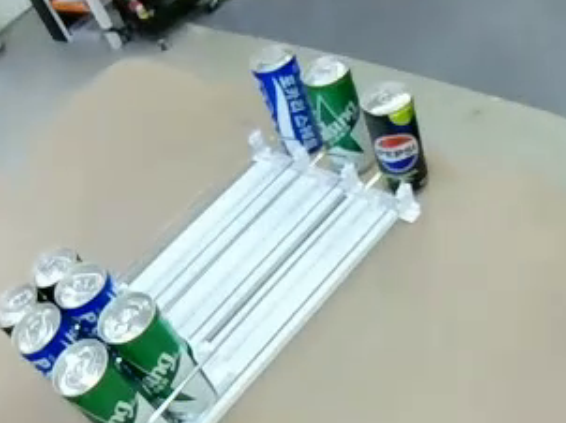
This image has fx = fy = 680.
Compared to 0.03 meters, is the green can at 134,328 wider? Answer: yes
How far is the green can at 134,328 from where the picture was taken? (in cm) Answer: 52.2 centimeters
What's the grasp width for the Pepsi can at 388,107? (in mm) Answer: 48 millimeters
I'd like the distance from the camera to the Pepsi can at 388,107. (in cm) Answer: 63.8 centimeters
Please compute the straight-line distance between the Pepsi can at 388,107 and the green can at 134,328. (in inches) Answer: 12.7 inches
